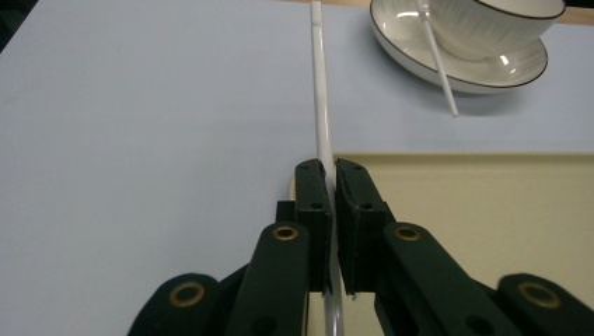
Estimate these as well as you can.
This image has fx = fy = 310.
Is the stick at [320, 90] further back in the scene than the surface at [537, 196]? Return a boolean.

False

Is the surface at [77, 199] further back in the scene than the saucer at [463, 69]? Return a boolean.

False

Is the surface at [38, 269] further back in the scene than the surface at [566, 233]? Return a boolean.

False

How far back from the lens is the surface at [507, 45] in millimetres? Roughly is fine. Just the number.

270

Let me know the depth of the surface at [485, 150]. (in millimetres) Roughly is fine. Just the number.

256

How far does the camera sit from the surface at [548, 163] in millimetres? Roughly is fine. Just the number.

248

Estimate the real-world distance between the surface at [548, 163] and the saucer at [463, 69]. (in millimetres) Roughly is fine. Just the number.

118

